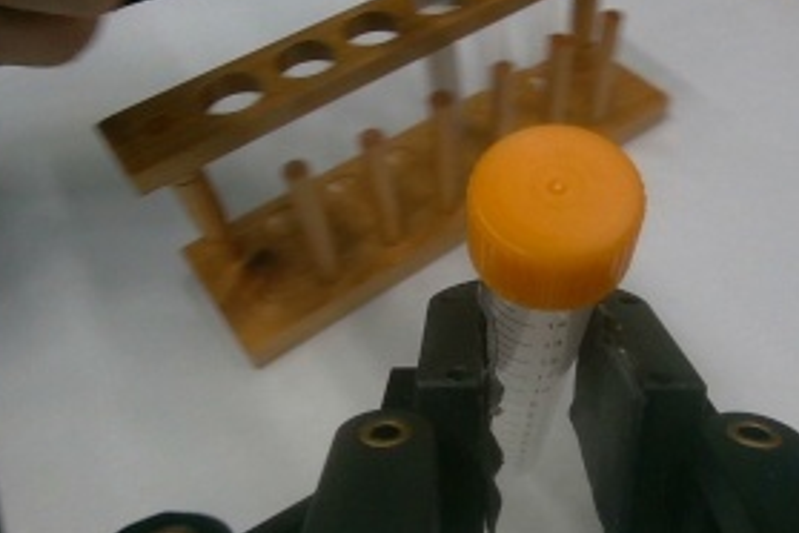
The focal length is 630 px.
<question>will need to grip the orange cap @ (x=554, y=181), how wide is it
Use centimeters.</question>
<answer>about 1.6 centimeters</answer>
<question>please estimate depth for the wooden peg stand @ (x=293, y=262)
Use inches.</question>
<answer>about 10.4 inches</answer>
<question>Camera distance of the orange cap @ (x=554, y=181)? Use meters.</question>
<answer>about 0.059 meters</answer>
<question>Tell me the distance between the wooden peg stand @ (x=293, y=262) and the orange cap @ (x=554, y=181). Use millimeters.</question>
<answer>about 221 millimeters</answer>
